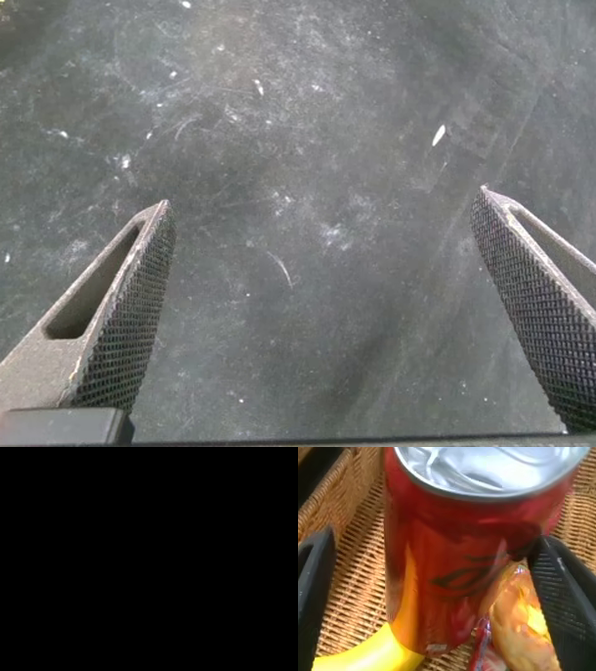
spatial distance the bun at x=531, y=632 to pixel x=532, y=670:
2 cm
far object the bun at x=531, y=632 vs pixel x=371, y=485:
Pixel x=371, y=485
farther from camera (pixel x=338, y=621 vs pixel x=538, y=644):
Pixel x=338, y=621
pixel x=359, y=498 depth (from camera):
29 cm
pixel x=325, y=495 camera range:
23 cm
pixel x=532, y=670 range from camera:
20 cm
